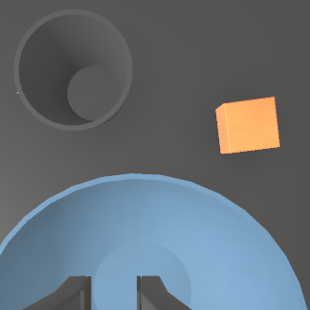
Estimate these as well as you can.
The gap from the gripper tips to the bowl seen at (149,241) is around 13.4 cm.
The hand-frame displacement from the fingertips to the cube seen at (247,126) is 8.5 cm to the right, 8.3 cm up and 9.7 cm forward.
